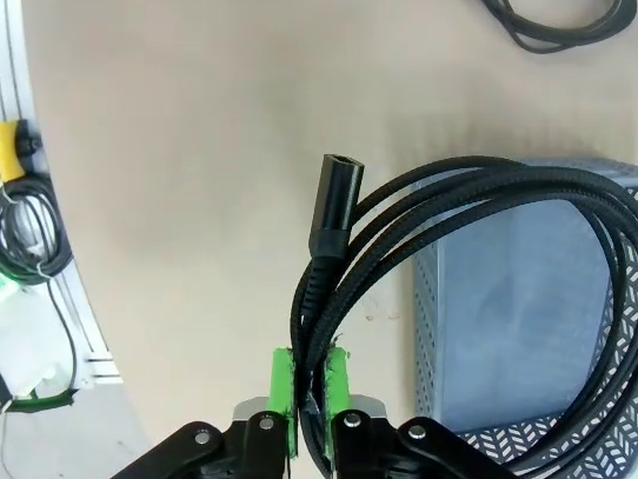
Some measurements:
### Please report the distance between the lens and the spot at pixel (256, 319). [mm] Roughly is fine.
Roughly 368 millimetres from the viewpoint.

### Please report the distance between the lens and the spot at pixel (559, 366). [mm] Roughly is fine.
Roughly 377 millimetres from the viewpoint.

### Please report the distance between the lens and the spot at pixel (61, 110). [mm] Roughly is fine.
Roughly 307 millimetres from the viewpoint.

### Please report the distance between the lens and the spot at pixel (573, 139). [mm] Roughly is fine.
Roughly 308 millimetres from the viewpoint.

